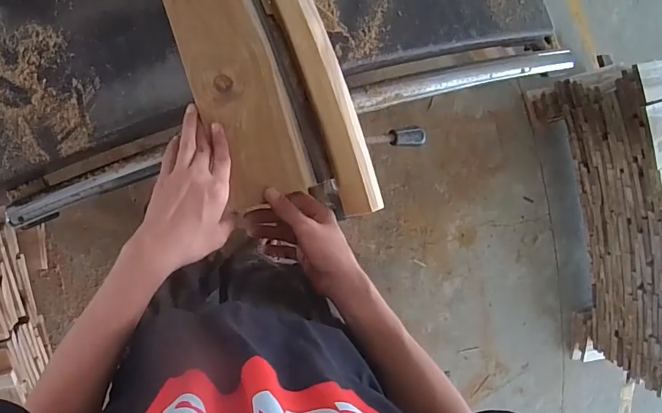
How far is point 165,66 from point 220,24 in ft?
0.283

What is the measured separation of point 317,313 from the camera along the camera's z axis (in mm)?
498

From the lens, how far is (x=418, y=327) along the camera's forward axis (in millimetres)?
1538

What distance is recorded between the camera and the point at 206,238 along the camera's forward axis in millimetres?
442

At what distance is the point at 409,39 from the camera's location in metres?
0.586

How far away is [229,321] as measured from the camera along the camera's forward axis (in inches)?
14.23

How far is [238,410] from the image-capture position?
26.8 cm

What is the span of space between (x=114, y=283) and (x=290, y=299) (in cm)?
19.4

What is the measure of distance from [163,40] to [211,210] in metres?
0.231

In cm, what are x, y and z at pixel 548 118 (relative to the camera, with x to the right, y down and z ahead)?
(82.3, -34.0, 152.4)

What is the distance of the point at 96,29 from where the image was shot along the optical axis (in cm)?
48.0

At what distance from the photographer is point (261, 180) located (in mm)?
525

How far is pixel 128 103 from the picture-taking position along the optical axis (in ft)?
1.640

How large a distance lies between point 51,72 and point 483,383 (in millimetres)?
1676

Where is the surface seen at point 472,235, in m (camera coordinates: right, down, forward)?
(0.506, 0.088, 1.557)

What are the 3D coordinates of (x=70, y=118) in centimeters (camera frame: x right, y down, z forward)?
(-30.6, -11.7, 47.7)
